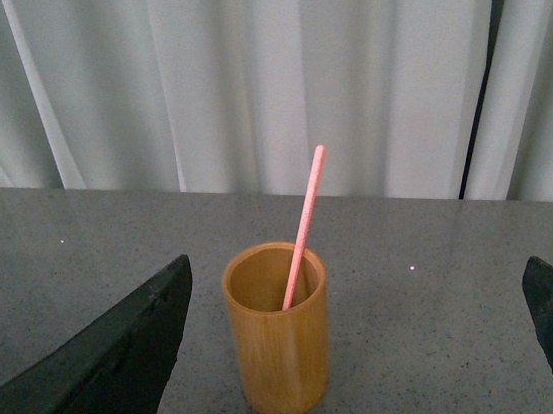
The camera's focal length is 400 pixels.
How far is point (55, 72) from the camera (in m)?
0.567
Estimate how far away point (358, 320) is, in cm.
43.5
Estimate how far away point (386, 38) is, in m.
0.541
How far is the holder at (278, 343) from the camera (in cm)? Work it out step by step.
Real size: about 7.6 cm
Opposite edges: (230, 328), (326, 326)
Apparent size = sqrt((326 - 230)^2 + (328 - 326)^2) = 96 px
Distance from the camera = focal length * real size / apparent size = 400 * 7.6 / 96 = 31.7 cm
